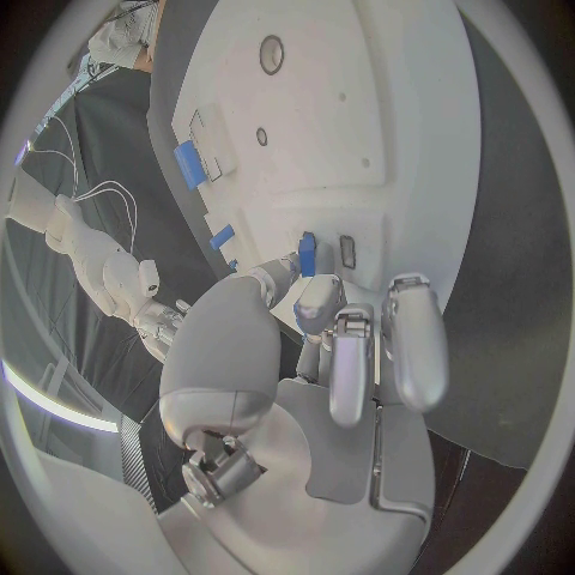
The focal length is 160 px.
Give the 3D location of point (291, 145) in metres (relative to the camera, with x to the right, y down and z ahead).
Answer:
(0.001, -0.079, 0.094)

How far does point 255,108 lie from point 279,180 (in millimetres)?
51

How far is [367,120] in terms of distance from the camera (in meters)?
0.06

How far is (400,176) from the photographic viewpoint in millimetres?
68

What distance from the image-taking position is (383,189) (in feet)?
0.26

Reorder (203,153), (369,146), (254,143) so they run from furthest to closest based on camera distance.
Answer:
(203,153) → (254,143) → (369,146)

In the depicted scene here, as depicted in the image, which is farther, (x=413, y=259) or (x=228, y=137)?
(x=228, y=137)

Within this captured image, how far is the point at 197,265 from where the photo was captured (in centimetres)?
101.7

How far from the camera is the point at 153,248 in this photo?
0.77m

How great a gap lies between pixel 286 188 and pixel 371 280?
0.288 feet

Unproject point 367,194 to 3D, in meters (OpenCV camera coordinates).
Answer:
(0.047, -0.047, 0.087)

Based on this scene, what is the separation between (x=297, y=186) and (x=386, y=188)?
63 millimetres

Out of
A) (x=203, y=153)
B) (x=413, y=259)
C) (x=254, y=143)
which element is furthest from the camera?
(x=203, y=153)

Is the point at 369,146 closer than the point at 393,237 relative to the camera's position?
Yes

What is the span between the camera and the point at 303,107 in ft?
0.24

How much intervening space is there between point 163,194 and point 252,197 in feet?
3.02

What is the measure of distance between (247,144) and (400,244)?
14.1cm

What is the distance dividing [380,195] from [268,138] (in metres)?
0.09

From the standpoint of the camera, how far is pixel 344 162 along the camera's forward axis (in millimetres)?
79

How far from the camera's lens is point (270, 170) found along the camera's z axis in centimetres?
12.1

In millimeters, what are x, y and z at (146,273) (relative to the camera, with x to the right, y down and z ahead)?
(-266, -24, 232)

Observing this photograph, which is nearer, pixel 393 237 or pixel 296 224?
pixel 393 237

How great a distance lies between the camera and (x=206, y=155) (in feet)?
0.49
